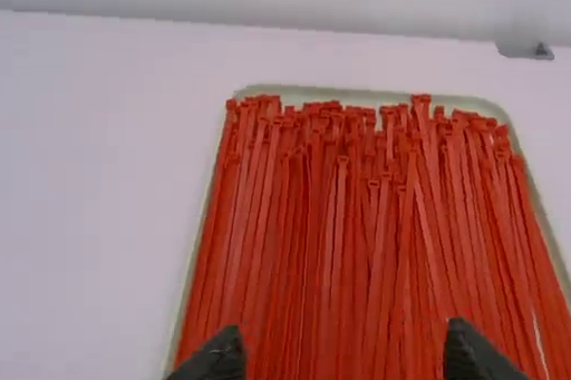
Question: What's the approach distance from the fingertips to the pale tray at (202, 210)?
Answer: 206 mm

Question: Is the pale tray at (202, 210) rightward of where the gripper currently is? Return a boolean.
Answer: False

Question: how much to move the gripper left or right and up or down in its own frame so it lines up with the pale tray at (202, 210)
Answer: Left: 103 mm; down: 82 mm

